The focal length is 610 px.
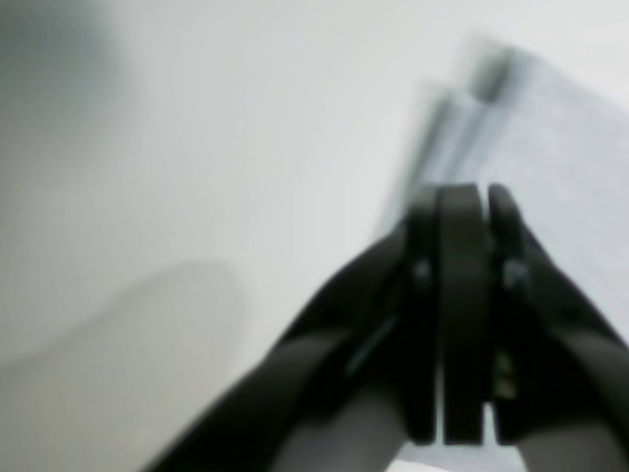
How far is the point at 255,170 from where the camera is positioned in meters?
0.229

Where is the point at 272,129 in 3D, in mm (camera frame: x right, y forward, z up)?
(-14, 230, 39)

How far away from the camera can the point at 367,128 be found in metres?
0.228

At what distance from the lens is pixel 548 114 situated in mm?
227

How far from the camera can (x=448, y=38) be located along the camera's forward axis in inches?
9.02

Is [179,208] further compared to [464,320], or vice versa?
[179,208]

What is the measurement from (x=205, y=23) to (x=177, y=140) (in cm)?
4.4

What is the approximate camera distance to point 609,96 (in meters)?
0.226

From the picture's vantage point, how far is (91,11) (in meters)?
0.235

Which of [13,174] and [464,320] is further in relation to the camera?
[13,174]

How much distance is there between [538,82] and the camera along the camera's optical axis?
0.746 feet

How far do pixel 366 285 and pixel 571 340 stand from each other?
31mm

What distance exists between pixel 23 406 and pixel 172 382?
0.150 feet

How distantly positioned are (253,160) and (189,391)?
0.083 meters

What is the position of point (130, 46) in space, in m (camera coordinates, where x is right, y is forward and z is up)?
(-0.062, 0.233, 0.067)

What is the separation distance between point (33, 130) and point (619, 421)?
22.0 centimetres

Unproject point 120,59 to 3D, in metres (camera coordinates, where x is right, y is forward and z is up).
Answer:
(-0.065, 0.233, 0.062)

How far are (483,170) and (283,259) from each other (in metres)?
0.082

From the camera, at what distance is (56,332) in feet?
0.741

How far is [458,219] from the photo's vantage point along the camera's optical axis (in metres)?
0.102
